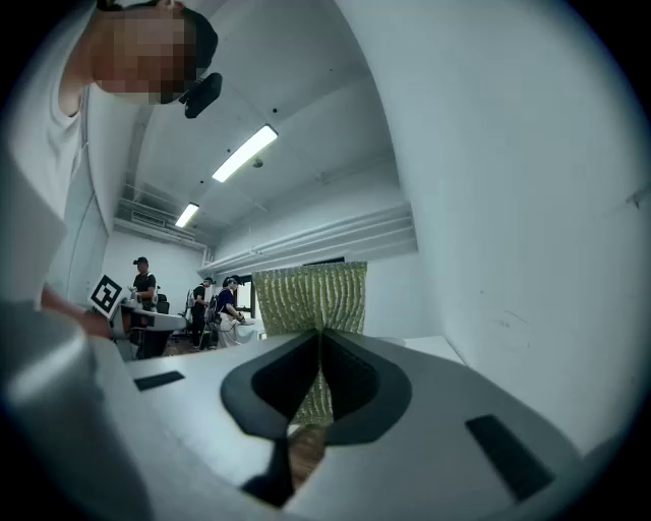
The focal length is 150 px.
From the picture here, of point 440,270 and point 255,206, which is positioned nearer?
point 440,270

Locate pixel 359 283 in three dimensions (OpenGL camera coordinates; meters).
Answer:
(0.027, -0.021, -0.114)

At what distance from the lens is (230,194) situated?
2896 millimetres

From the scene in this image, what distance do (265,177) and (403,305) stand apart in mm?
3176

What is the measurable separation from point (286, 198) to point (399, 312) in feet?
9.820

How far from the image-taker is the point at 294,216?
9.441ft

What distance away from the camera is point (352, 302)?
114mm

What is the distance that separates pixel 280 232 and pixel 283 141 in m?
1.634

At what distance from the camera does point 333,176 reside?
2.630m

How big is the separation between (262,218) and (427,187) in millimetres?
3389

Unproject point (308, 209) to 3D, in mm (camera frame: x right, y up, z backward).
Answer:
(-298, 856, -2750)

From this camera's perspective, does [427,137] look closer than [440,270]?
Yes

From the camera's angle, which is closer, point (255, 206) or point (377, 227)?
point (377, 227)

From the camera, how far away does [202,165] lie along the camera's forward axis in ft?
6.944

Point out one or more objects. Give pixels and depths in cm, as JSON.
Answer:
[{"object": "scrubber", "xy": [305, 297], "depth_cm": 11.3}]

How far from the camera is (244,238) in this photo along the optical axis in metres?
3.571

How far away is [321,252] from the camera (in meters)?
2.594

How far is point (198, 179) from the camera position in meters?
2.392
